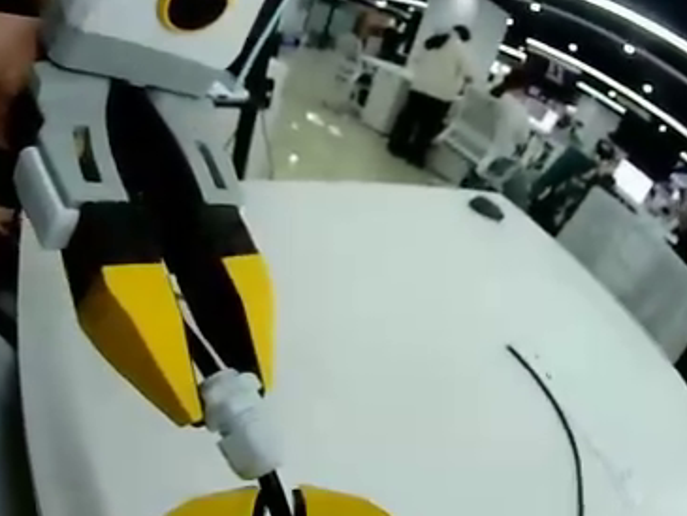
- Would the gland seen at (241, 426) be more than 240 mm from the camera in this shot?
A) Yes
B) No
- B
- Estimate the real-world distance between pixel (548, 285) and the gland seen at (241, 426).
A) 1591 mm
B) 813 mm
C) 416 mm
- B
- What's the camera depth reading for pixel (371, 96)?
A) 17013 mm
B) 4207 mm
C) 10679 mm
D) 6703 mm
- B
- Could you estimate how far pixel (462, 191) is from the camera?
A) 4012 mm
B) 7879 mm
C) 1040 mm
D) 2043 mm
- C
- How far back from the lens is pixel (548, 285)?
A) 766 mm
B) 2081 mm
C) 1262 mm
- A
